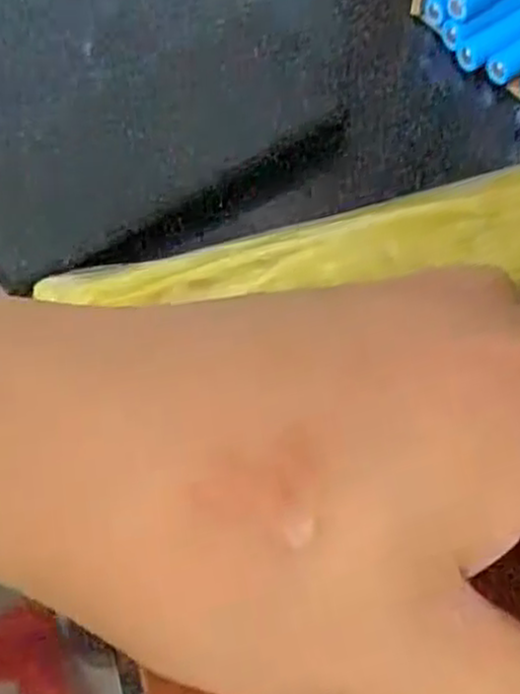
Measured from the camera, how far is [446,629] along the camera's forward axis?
12.0cm

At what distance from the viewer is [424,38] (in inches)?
15.45

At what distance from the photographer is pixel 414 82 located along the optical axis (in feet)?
1.35

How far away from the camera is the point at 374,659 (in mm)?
123

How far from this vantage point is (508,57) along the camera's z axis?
0.36m

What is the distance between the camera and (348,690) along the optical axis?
0.407ft

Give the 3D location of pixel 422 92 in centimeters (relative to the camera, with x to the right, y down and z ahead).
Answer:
(8.7, -13.5, 41.2)

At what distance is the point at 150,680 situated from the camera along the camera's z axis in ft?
0.52

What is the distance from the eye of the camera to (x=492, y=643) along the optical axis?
0.12 metres

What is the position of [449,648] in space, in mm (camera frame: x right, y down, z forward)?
(30, 48, 121)

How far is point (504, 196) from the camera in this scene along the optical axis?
202mm
